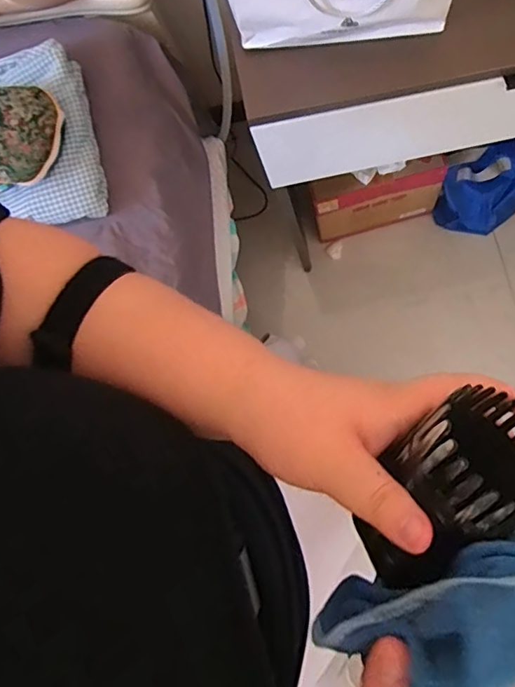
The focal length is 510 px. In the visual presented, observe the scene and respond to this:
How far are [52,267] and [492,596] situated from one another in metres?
0.261

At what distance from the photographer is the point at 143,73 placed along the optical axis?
86.4 centimetres

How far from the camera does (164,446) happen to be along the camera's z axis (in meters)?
0.362

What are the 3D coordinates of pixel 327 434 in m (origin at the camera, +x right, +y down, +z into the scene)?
(0.033, 0.037, 0.238)

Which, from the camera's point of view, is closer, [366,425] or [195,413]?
[366,425]

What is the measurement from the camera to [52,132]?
0.740 meters

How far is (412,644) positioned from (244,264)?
1.307 metres

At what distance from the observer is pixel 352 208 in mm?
1126

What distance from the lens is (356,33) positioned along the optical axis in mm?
546

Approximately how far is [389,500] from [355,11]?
515mm

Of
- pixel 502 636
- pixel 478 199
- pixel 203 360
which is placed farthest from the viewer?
pixel 478 199

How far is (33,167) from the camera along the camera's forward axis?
2.430 feet

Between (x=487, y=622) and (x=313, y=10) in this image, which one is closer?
(x=487, y=622)

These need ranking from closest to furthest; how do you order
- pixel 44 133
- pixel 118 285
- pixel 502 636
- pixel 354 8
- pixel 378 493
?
pixel 502 636 → pixel 378 493 → pixel 118 285 → pixel 354 8 → pixel 44 133

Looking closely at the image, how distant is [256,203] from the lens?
1.377 meters

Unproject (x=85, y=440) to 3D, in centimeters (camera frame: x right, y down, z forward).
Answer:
(-9.9, 5.2, 35.8)

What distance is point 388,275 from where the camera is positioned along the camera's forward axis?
1.459 meters

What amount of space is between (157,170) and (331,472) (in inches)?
29.36

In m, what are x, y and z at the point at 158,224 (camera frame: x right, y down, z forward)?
(-0.152, -0.198, 0.839)

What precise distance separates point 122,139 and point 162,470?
2.201 ft

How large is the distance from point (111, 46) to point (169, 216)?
31.6 cm

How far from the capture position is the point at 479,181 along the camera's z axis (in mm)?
1094

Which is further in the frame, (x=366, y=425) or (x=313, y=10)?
(x=313, y=10)
